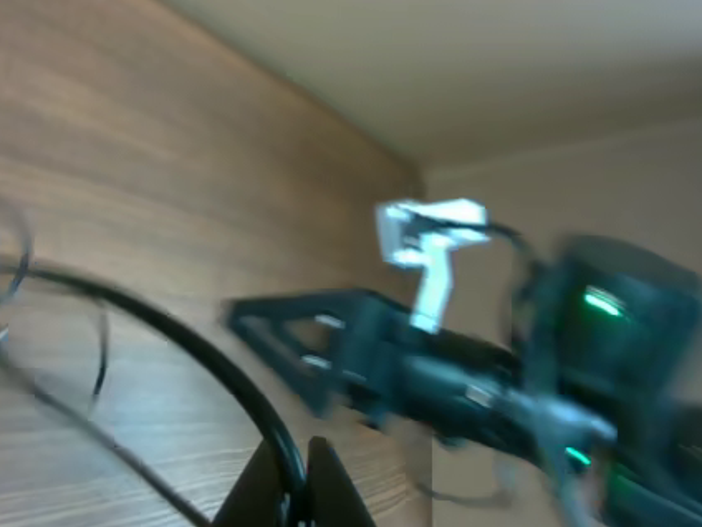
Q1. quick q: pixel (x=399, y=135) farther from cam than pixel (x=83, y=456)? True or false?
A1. true

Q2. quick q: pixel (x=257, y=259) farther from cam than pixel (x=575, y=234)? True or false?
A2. false

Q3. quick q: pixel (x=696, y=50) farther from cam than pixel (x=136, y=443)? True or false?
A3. true

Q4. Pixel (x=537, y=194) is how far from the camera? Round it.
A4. 104 cm

